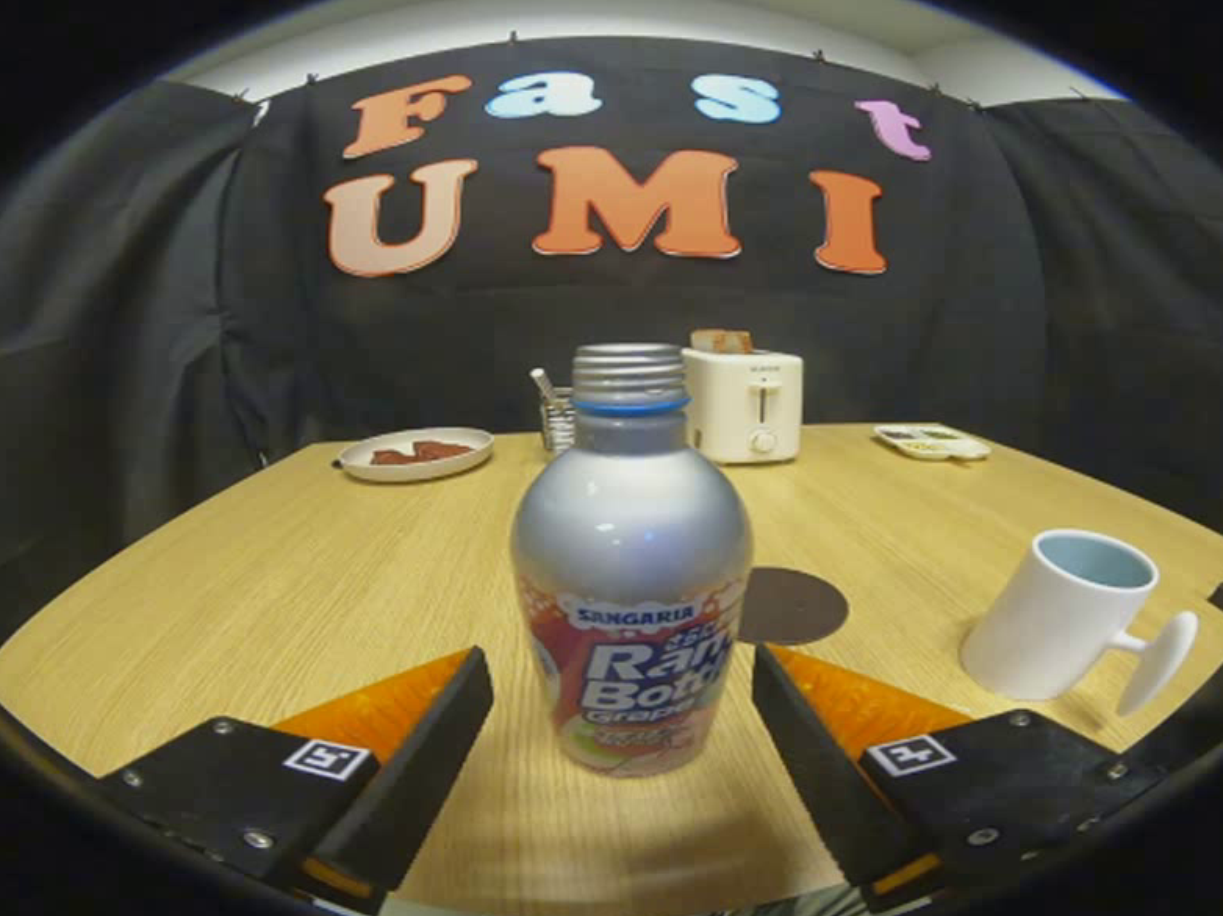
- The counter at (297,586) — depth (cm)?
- 28.4 centimeters
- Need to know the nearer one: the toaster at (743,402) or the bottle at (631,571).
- the bottle
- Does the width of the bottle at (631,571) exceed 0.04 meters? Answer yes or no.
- yes
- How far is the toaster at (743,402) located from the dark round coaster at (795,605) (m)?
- 0.327 meters
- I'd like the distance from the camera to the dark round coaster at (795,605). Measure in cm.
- 24.3 centimeters
